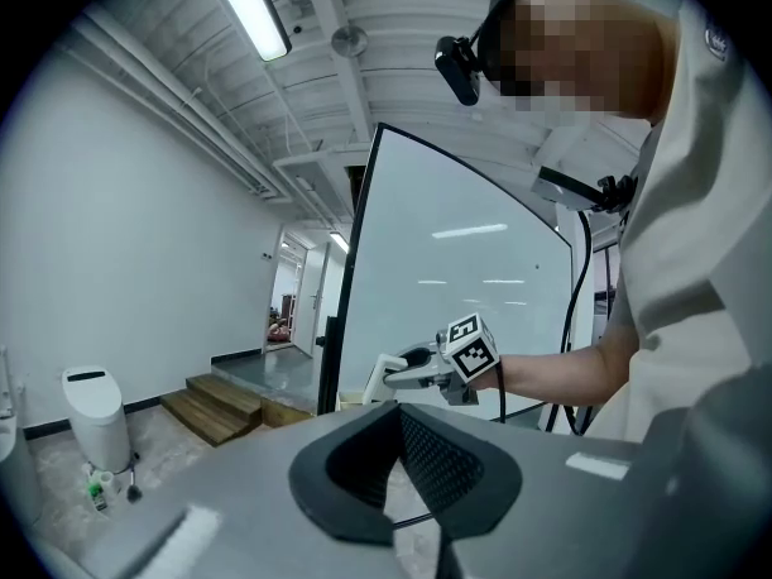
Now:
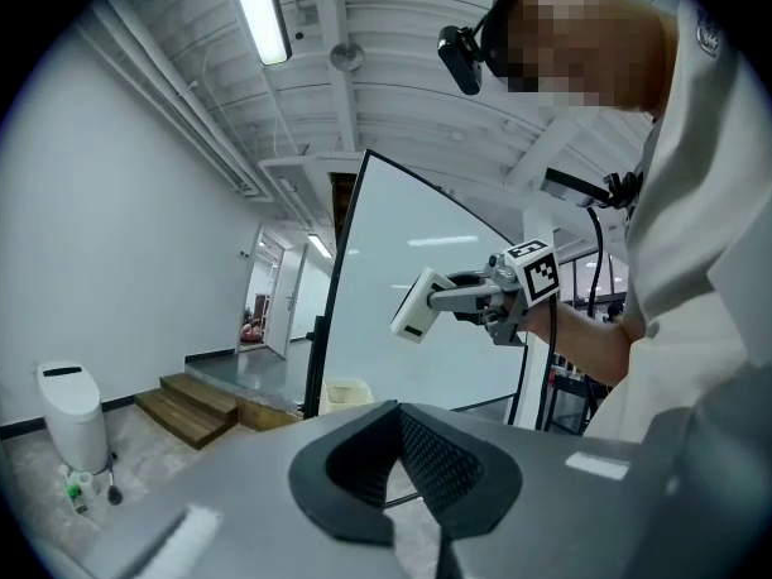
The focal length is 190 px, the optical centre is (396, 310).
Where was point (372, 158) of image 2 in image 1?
[385, 134]
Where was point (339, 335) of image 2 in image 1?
[356, 339]
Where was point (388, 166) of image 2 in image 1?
[406, 139]
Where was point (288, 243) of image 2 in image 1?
[311, 243]
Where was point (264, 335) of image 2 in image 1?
[291, 334]
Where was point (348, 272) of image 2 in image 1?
[364, 262]
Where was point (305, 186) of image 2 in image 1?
[322, 183]
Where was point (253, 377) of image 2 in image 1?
[281, 376]
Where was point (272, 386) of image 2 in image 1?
[298, 386]
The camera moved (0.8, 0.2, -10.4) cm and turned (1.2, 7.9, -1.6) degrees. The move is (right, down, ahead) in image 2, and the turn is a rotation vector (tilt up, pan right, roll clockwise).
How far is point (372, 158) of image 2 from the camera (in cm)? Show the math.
In image 1: (385, 134)
Lens distortion: too large to triangulate
Estimated depth ~ 54.4 cm
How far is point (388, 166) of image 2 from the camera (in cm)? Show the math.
In image 1: (406, 139)
Lens distortion: too large to triangulate
Estimated depth ~ 57.4 cm
